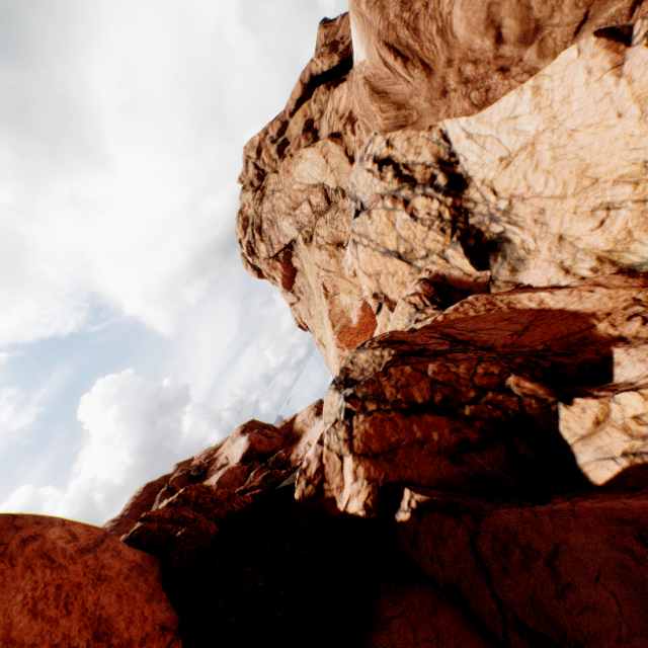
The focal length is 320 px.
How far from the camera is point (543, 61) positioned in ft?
34.0

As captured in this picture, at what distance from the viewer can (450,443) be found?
24.1 ft

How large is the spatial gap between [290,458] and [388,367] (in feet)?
131

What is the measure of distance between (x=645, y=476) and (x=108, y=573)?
9.83m

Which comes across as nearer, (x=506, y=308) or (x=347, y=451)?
(x=347, y=451)

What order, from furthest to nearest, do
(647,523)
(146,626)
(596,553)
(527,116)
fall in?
(527,116) → (146,626) → (596,553) → (647,523)

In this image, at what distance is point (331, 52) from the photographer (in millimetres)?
30531

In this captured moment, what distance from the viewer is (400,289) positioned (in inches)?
704

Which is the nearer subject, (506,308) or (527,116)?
(506,308)

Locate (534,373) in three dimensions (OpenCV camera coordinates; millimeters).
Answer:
(5112, 1195, 7883)

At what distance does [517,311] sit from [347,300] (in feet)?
59.4

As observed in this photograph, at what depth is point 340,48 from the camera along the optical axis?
30.3 metres

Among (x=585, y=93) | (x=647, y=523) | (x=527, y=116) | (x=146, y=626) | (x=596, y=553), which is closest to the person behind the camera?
(x=647, y=523)

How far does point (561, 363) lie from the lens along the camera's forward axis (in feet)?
26.0

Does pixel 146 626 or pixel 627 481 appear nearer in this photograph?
pixel 627 481

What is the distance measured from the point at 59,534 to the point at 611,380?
12214mm

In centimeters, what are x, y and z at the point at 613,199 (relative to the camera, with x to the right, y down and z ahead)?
(807, -346, 905)

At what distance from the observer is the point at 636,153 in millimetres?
8508

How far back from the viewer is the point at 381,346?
998 cm

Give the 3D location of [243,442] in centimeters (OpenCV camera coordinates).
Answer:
(-1243, 1837, 5003)

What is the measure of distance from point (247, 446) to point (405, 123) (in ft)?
152

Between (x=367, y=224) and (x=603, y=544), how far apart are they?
15590mm

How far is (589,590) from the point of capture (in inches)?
148
